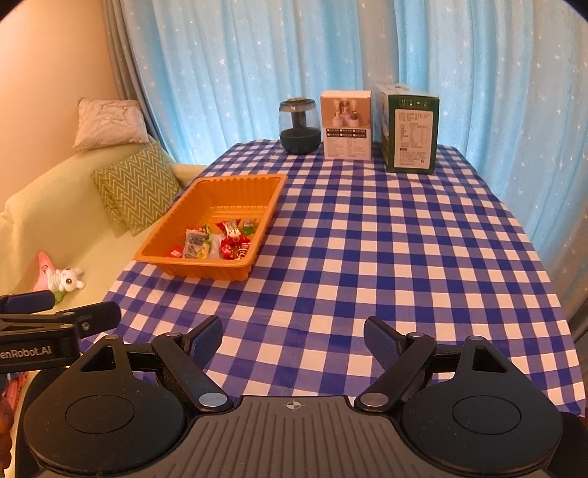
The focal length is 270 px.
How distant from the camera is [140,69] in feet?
3.605

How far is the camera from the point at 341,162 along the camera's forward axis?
2.343ft

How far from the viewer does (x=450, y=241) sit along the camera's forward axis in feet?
1.441

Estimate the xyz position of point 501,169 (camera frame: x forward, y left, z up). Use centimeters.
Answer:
(75.4, -75.7, 30.9)

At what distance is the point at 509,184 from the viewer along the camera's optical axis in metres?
0.766

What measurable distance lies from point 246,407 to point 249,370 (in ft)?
0.932

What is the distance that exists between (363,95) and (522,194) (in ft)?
2.316

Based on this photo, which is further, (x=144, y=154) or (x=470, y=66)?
(x=144, y=154)

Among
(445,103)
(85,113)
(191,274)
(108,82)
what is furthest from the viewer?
(108,82)

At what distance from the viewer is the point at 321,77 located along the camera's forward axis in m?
0.868

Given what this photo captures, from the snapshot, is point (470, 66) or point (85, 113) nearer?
point (470, 66)

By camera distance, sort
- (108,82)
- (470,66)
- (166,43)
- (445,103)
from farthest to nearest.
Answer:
(108,82) > (166,43) > (445,103) > (470,66)

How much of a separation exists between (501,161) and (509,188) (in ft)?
0.367

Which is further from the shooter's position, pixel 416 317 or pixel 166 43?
pixel 166 43

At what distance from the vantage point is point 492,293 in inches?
13.39

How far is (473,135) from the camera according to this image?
0.758 m

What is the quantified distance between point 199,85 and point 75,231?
964 millimetres

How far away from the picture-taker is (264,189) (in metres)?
0.567

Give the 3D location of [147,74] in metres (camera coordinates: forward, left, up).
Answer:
(1.120, 0.806, 0.996)

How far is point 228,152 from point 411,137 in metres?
0.607

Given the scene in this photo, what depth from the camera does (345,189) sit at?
0.599 m

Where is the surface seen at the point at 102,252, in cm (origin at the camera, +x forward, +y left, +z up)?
(111.7, 94.1, 1.3)

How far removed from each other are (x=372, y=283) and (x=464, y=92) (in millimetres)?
754
